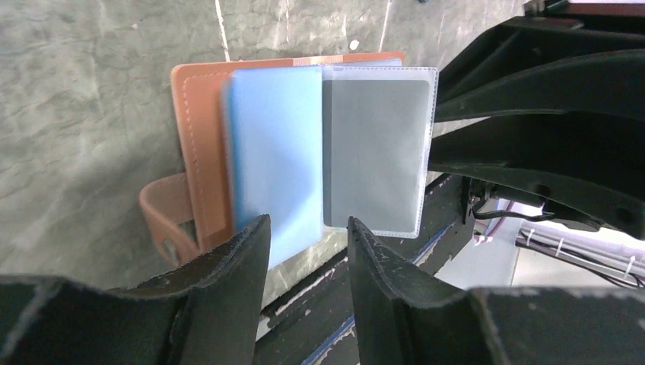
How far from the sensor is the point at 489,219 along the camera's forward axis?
1.443 ft

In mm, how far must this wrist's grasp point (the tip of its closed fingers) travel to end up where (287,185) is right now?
21

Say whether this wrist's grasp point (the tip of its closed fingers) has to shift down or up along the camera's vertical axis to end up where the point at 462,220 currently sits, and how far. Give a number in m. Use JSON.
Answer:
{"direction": "down", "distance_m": 0.027}

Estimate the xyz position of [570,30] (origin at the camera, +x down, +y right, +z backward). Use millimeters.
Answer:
(-62, 99, -130)

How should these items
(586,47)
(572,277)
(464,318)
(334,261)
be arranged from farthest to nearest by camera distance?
(572,277) → (334,261) → (586,47) → (464,318)

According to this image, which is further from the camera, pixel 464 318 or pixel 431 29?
pixel 431 29

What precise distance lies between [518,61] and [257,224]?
14.6 cm

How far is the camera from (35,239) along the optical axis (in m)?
0.106

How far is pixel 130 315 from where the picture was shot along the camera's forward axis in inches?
1.71

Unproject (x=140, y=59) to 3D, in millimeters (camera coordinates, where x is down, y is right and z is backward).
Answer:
(-44, -64, -115)

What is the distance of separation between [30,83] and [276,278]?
0.469 feet

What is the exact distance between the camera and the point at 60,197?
108 millimetres

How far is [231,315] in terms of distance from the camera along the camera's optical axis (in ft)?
0.266

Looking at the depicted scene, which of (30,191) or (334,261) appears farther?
(334,261)

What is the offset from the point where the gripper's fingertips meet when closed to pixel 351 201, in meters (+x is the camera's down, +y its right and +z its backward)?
(-0.008, 0.023, -0.037)

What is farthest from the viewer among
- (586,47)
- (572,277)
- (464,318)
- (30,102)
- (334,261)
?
(572,277)

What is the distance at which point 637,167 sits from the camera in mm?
128

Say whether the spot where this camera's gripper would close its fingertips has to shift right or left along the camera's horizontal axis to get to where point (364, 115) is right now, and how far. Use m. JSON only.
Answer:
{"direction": "right", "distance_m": 0.028}

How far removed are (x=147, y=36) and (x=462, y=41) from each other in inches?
10.53

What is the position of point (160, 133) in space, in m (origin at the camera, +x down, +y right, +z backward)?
(-0.020, -0.062, -0.126)

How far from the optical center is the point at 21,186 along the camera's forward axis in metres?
0.100

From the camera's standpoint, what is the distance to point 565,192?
0.474 feet

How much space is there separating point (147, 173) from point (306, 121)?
0.234ft

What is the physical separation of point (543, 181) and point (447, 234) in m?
0.234

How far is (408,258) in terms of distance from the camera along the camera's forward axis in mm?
318

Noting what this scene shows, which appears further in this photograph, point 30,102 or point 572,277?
point 572,277

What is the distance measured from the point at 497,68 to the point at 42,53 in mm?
183
